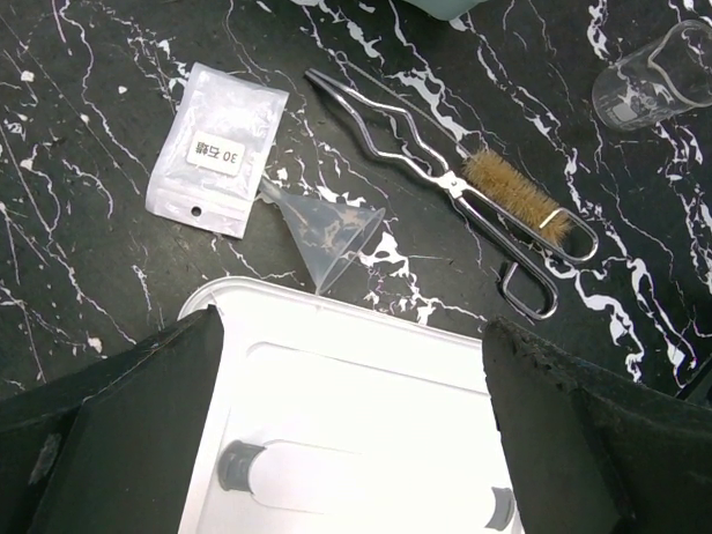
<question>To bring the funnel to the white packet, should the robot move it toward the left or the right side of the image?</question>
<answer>left</answer>
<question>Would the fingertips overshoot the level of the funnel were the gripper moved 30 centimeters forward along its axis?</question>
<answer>yes</answer>
